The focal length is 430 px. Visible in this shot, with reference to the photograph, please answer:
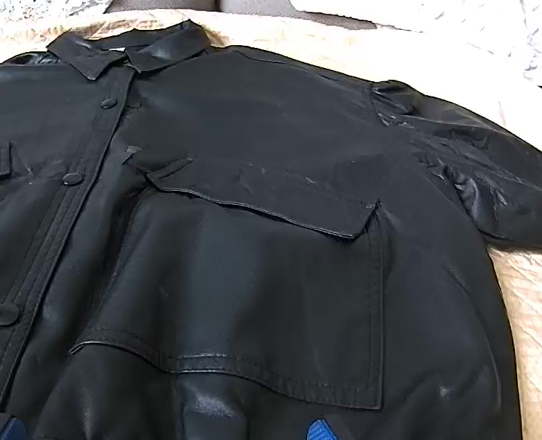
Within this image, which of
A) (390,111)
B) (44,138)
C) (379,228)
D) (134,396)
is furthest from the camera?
(390,111)

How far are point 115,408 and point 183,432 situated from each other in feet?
0.105

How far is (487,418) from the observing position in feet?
0.553

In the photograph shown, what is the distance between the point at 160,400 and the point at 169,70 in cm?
36.4

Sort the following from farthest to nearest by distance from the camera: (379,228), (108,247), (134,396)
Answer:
1. (379,228)
2. (108,247)
3. (134,396)

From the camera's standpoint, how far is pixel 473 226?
0.270m

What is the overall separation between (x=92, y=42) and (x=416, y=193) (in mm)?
410

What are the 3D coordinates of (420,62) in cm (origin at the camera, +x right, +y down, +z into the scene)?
(19.9, -20.5, 50.0)

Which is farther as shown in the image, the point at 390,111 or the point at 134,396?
the point at 390,111

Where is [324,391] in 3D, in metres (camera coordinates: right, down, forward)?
(0.028, 0.078, 0.189)

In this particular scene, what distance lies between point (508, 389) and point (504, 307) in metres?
0.056

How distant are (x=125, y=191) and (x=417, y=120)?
0.266 meters

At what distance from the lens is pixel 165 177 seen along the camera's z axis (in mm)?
308

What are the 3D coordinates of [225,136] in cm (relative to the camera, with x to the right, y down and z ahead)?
(-3.5, -7.0, 34.9)

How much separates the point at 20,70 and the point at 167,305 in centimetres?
37.9

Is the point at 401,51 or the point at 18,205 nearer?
the point at 18,205

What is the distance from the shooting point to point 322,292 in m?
0.235

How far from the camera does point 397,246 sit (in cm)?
26.7

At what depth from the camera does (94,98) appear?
14.96 inches

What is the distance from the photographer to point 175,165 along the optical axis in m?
0.319

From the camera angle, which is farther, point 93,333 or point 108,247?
point 108,247

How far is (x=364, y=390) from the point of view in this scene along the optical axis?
19.1cm

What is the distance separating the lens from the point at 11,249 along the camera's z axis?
0.222 metres
